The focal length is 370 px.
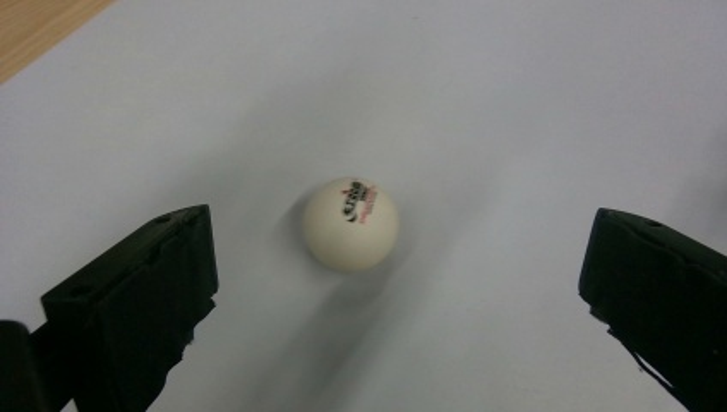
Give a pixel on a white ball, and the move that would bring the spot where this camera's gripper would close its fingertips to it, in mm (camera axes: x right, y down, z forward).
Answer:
[352, 225], offset (-14, 0, 26)

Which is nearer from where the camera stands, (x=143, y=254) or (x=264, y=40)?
(x=143, y=254)

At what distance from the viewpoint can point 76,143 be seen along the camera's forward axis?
0.588 feet

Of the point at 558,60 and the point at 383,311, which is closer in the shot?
the point at 383,311

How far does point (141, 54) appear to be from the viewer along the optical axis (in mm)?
195

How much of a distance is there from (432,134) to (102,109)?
6.64 inches

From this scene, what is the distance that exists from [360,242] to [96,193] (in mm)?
130

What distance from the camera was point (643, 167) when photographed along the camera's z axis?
0.20 m

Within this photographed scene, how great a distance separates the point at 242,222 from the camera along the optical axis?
0.18 meters

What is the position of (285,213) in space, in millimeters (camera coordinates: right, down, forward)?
(-37, 4, 179)

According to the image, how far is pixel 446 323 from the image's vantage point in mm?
171

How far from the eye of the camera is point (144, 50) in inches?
7.71

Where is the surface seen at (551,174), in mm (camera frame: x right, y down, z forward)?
(99, -17, 196)

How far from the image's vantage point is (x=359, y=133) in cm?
19.3

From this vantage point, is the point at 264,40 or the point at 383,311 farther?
the point at 264,40

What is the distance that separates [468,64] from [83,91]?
204 millimetres

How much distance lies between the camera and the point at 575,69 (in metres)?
0.21

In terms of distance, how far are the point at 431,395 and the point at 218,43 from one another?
0.676 ft
